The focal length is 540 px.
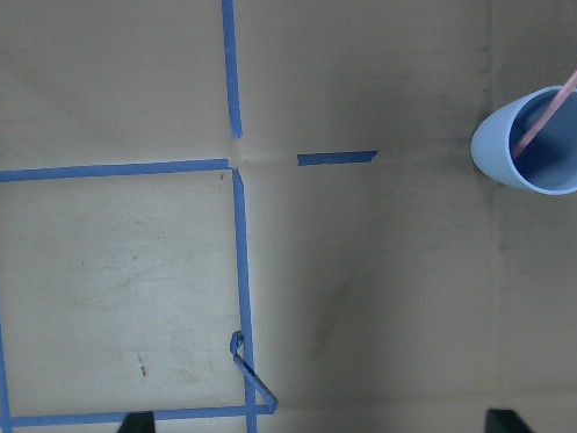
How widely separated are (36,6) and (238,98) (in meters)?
0.20

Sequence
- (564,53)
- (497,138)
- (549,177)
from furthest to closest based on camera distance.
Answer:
(564,53)
(549,177)
(497,138)

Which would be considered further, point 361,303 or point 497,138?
point 361,303

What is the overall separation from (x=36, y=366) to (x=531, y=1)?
0.57 metres

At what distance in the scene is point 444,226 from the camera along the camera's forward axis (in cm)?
50.3

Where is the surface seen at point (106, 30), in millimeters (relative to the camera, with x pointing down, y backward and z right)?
(-167, -484, -164)

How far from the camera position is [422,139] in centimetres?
49.5

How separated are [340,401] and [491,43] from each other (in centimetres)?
36.2

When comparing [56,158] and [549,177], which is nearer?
[549,177]

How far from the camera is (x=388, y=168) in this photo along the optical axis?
49.7 centimetres

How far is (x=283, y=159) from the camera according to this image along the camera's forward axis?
496 millimetres

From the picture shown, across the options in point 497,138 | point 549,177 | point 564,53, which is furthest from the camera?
point 564,53

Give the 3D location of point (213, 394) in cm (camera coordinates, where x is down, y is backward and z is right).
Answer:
(17.2, -51.8, -7.3)

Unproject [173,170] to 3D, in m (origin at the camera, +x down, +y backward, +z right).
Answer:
(-0.043, -0.496, -0.106)

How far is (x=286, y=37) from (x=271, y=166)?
0.12 meters

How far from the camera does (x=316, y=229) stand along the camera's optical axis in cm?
50.3

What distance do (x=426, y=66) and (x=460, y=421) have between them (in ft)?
1.12

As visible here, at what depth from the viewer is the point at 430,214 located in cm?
50.2

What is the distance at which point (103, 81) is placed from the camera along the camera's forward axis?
488 mm

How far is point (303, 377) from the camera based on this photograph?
1.696 feet

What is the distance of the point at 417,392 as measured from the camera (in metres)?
0.52

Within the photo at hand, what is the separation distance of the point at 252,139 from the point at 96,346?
247 millimetres

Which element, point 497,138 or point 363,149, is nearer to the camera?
point 497,138
